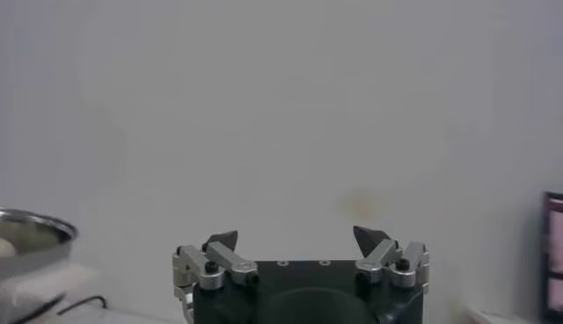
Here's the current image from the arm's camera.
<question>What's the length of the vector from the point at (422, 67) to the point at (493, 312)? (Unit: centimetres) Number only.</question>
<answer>53.4</answer>
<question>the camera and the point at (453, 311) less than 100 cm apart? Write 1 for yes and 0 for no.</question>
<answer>1</answer>
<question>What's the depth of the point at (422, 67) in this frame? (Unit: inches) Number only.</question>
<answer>24.7</answer>
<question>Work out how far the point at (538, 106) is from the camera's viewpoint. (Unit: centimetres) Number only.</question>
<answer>61.6</answer>
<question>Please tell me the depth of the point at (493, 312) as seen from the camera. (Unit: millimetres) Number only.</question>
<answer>591</answer>
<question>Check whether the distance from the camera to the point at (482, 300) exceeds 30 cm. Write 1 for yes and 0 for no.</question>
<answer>1</answer>
